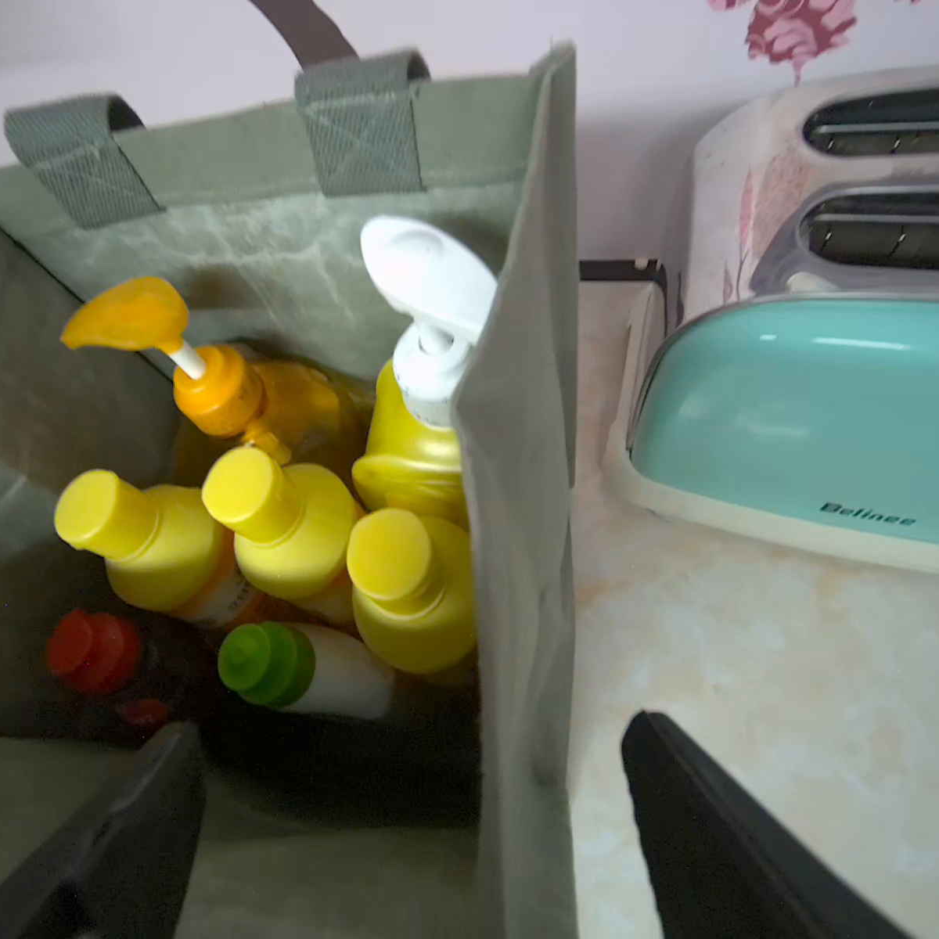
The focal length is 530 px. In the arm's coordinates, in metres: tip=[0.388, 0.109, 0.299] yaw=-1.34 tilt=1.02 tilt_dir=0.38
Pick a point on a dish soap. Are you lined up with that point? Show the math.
Dish soap: at (284, 529)
Spot straight below the gripper: (523, 780)
Error right in the picture: about -0.070 m
Error up in the picture: about 0.075 m
Picture right, in the arm's axes = (cos(yaw), sin(yaw)) = (cos(-1.34), sin(-1.34)) = (0.229, -0.973)
Picture up, in the arm's axes = (-sin(yaw), cos(yaw)) = (0.973, 0.229)
Move = error right * picture right + error up * picture up = -0.070 * (0.229, -0.973) + 0.075 * (0.973, 0.229) = (0.057, 0.085) m
Goal = tip + move = (0.388, 0.109) + (0.057, 0.085) = (0.445, 0.194) m
Length of the move = sqrt(0.057^2 + 0.085^2) = 0.102 m
Lined up (within 0.02 m)? 0.102 >= 0.02, so no
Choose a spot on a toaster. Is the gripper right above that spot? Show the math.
Toaster: at (902, 423)
Spot straight below the gripper: (523, 780)
Error right in the picture: about 0.189 m
Error up in the picture: about 0.126 m
Picture right, in the arm's axes = (cos(yaw), sin(yaw)) = (cos(-1.34), sin(-1.34)) = (0.229, -0.973)
Picture up, in the arm's axes = (-sin(yaw), cos(yaw)) = (0.973, 0.229)
Move = error right * picture right + error up * picture up = 0.189 * (0.229, -0.973) + 0.126 * (0.973, 0.229) = (0.166, -0.155) m
Goal = tip + move = (0.388, 0.109) + (0.166, -0.155) = (0.554, -0.046) m
Length of the move = sqrt(0.166^2 + (-0.155)^2) = 0.227 m
Lined up (within 0.02 m)? 0.227 >= 0.02, so no
